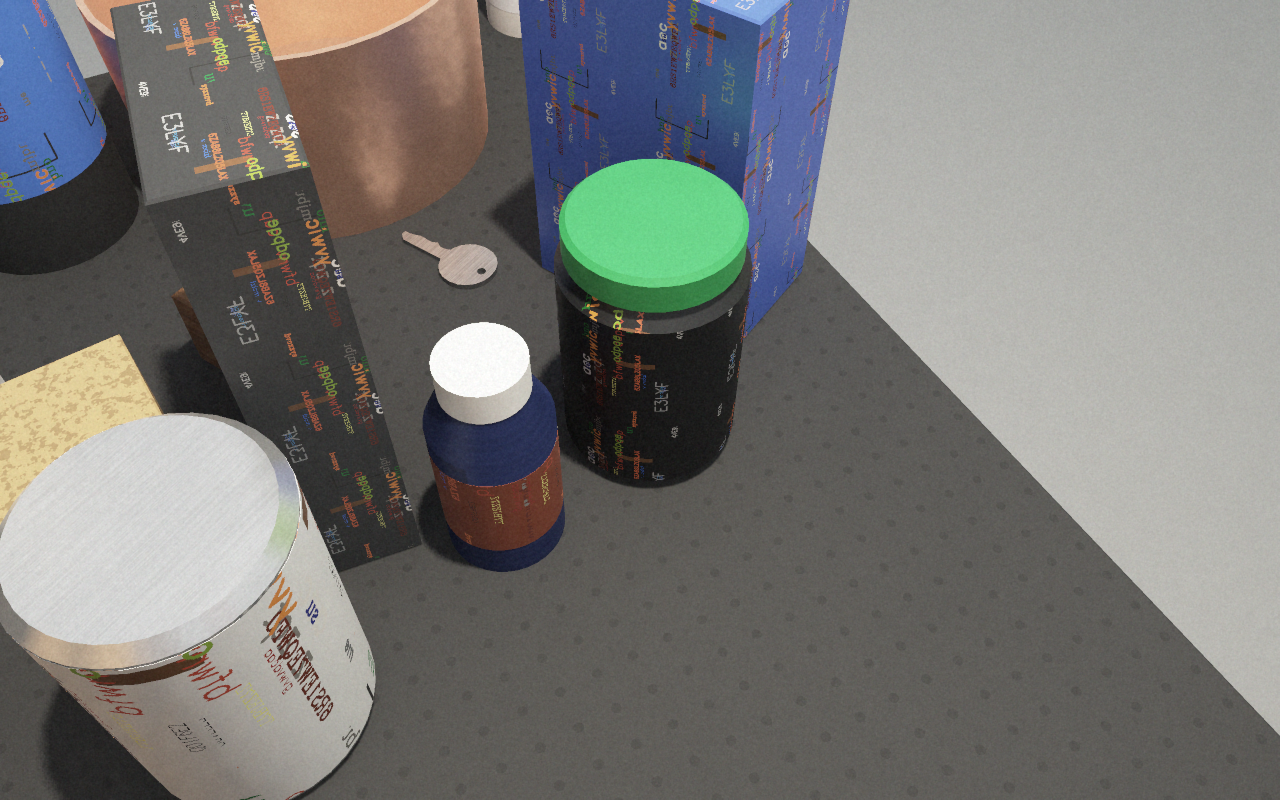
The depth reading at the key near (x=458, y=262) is 0.47 metres.
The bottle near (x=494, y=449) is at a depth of 0.32 metres.
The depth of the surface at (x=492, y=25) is 0.59 metres.
